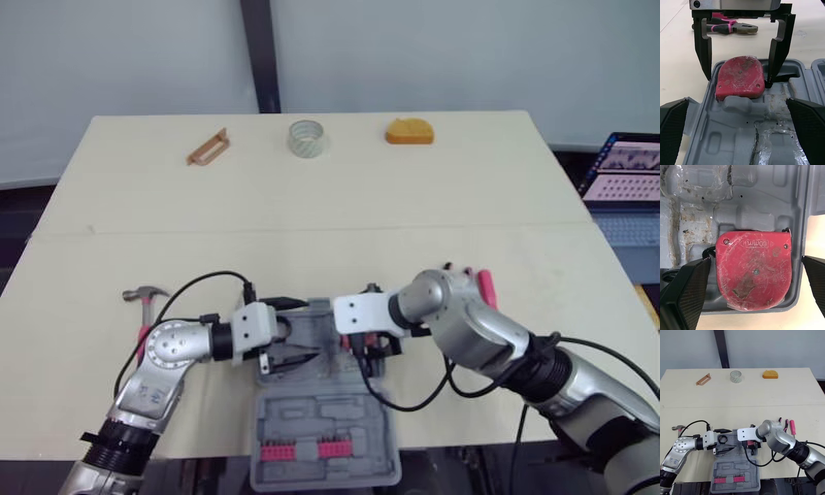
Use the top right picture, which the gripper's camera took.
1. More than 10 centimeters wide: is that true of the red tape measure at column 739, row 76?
No
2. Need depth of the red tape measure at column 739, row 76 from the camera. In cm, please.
I'd say 18.0 centimeters.
